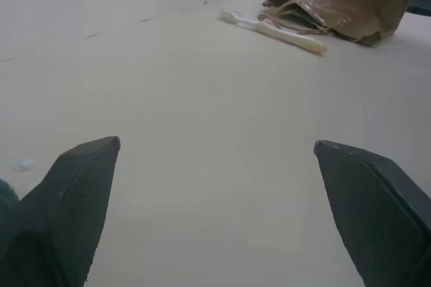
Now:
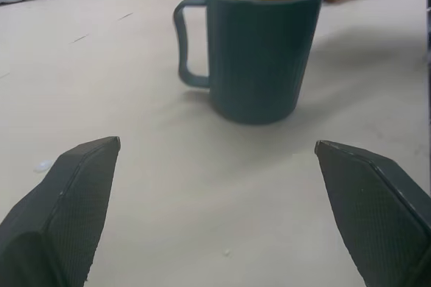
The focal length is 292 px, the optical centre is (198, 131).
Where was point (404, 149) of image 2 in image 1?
hidden
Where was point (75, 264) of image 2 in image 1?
on the gripper
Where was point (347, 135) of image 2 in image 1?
hidden
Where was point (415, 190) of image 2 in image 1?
on the gripper
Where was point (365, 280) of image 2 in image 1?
on the gripper
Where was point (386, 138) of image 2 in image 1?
hidden
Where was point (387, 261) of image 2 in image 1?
on the gripper
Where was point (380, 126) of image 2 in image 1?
hidden
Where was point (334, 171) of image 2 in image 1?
on the gripper
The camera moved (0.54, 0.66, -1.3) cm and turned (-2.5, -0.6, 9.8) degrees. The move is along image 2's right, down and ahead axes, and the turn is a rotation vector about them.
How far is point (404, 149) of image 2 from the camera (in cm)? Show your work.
In image 1: hidden, so can't triangulate
Depth ≈ 20.4 cm
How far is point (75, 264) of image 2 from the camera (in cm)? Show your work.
In image 1: it moves with the camera, so can't triangulate
Depth ≈ 6.7 cm
